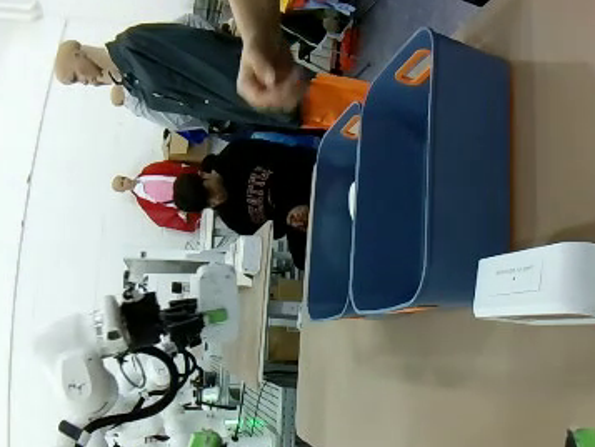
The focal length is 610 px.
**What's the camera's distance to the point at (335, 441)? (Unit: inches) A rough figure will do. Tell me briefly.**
The point at (335, 441) appears at a camera distance of 39 inches.

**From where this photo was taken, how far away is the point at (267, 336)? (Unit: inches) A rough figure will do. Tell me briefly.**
The point at (267, 336) lies at roughly 85 inches from the camera.

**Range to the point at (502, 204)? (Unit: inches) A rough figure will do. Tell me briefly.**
The z-distance from the camera to the point at (502, 204) is 21 inches.

